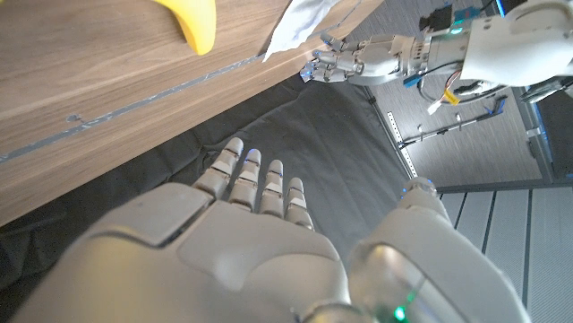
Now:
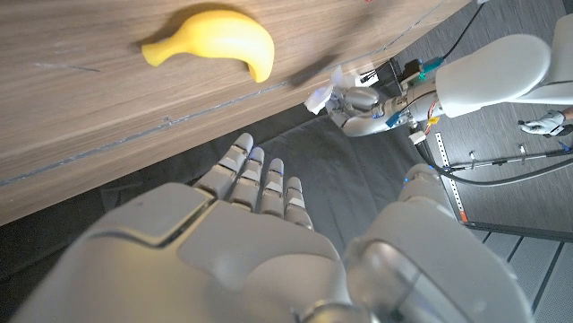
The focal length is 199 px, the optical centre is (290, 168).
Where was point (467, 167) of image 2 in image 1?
[417, 140]
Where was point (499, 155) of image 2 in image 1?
[441, 125]
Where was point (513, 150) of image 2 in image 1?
[451, 119]
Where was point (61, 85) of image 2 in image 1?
out of view
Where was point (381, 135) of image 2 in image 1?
[342, 117]
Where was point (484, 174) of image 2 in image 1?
[431, 144]
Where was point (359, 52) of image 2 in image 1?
[314, 27]
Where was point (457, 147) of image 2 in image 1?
[407, 123]
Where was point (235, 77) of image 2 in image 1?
[167, 51]
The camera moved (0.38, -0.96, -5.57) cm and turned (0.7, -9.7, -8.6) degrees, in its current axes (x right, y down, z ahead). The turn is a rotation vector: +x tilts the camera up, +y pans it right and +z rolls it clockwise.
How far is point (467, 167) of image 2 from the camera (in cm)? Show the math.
In image 1: (417, 140)
Lens distortion: small
Without the rotation = (417, 140) rotated by (-0.7, 9.7, 8.6) degrees = (474, 163)
Parallax in x = 474 - 467 = 7 px, too small to triangulate
Depth by eye ≈ 177.4 cm
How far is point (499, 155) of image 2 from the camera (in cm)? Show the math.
In image 1: (441, 125)
Lens distortion: small
Without the rotation = (441, 125) rotated by (-0.7, 9.7, 8.6) degrees = (508, 150)
Parallax in x = 508 - 499 = 9 px, too small to triangulate
Depth by eye ≈ 156.4 cm
